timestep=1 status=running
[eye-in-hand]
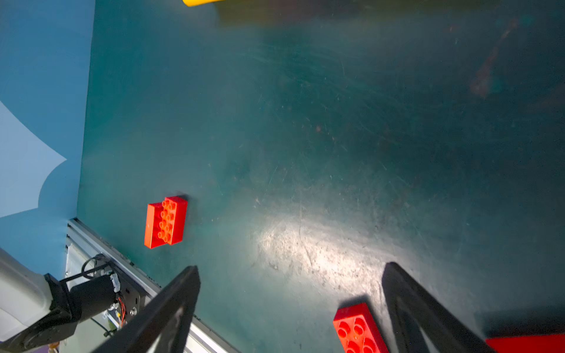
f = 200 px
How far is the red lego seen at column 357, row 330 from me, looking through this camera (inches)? about 6.9 in
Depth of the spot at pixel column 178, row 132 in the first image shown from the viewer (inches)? about 13.1 in
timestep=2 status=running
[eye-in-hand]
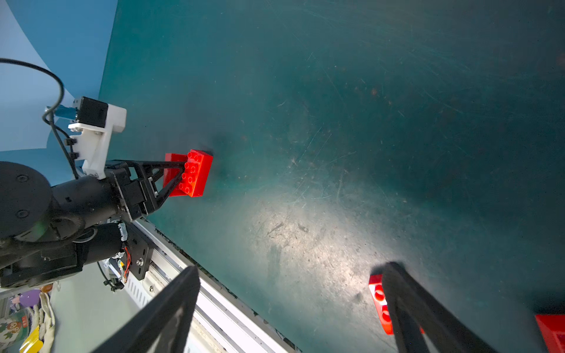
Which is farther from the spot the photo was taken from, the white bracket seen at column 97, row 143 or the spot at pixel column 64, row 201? the white bracket seen at column 97, row 143
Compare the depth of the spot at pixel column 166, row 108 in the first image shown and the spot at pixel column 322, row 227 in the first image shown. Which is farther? the spot at pixel column 166, row 108 in the first image shown
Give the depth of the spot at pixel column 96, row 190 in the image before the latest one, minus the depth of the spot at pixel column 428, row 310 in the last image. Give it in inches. 16.4 in
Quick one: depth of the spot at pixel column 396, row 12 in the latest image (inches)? about 8.1 in
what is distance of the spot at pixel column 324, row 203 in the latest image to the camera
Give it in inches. about 8.9 in
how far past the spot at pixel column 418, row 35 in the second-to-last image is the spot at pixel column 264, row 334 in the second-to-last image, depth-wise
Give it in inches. about 2.7 in
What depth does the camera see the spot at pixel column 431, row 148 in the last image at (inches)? about 7.2 in
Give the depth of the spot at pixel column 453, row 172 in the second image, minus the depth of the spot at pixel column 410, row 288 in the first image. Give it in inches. 4.0 in
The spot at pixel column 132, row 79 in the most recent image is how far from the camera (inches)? about 17.3 in
